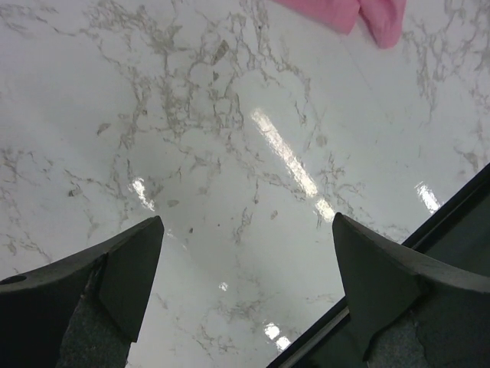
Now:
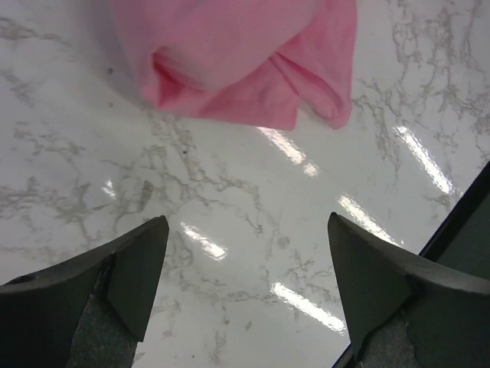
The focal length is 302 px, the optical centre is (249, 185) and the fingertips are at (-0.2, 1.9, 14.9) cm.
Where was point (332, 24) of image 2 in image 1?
out of view
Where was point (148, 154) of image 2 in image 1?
[232, 19]
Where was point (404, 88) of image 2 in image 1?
[447, 37]
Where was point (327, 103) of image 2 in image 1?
[382, 15]
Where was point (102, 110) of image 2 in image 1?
out of view
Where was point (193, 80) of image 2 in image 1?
out of view
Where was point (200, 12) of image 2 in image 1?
out of view
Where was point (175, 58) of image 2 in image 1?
out of view
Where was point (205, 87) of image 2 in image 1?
out of view
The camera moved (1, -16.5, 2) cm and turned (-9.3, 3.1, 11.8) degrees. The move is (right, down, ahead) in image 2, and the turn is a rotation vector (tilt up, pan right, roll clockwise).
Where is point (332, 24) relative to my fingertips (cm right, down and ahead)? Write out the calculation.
Match in image 1: out of view, so can't triangulate
Depth by eye ≈ 24.4 cm
Right of the camera = (x - centre x) × depth / focal length = (332 - 249) × 24.4 / 302 = 6.7 cm
Down from the camera = (y - centre y) × depth / focal length = (24 - 185) × 24.4 / 302 = -13.0 cm
From the fingertips = (right, down, depth) - fingertips = (6.7, -13.0, 24.4) - (-0.2, 1.9, 14.9) = (6.9, -14.9, 9.5) cm
Would closing now pinch that exact spot? no
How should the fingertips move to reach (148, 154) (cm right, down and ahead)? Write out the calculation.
Match in image 1: (232, 19)
Lens distortion: small
Without the rotation = (232, 19) rotated by (9.3, -3.1, -11.8) degrees = (170, -43)
Parallax in y = -43 - 154 = -197 px
Pixels from centre = -43 - 185 = -228 px
Depth = (focal length × move down - pixels from centre × move ahead) / parallax = (302 × (-16.5) - (-228) × 2) / (-197) = (-4983 - (-456)) / (-197) = -4527 / (-197) = 23.0 cm
Right of the camera = (x - centre x) × depth / focal length = (148 - 249) × 23.0 / 302 = -7.7 cm
Down from the camera = (y - centre y) × depth / focal length = (154 - 185) × 23.0 / 302 = -2.4 cm
From the fingertips = (right, down, depth) - fingertips = (-7.7, -2.4, 23.0) - (-0.2, 1.9, 14.9) = (-7.5, -4.3, 8.1) cm
Would closing now pinch that exact spot? no
